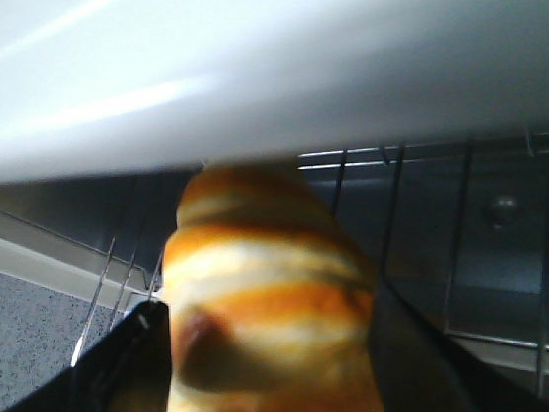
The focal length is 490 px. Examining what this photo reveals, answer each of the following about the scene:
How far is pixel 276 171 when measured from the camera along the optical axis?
16.2 cm

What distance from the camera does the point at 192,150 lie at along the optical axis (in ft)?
0.285

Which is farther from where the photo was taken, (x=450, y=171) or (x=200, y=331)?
(x=450, y=171)

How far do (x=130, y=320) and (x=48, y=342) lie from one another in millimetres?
343

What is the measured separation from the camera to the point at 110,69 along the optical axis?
78 mm

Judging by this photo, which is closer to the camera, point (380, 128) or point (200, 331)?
point (380, 128)

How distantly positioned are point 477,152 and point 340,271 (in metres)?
0.119

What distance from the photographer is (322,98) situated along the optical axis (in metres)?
0.070

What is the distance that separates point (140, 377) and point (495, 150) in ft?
0.577

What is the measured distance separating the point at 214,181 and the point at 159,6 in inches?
3.71

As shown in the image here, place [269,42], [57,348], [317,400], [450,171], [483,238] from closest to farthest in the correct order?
[269,42]
[317,400]
[483,238]
[450,171]
[57,348]

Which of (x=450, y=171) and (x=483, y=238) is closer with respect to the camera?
(x=483, y=238)

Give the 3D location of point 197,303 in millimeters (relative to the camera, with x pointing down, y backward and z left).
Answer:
(25, -128, 20)

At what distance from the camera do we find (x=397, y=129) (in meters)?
0.071

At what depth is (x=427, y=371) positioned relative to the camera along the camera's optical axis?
8.3 cm

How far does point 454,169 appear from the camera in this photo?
21.9 cm

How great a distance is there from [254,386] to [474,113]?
8.0 centimetres

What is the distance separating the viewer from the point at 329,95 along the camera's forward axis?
0.227 ft

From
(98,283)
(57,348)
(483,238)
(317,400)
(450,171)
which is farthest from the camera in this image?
(57,348)

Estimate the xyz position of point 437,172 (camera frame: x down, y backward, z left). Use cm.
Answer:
(-1.5, -22.3, -7.3)

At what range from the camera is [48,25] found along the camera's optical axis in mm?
76

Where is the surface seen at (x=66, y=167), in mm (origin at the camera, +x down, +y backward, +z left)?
(-8, -101, 44)

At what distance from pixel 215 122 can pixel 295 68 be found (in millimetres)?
18
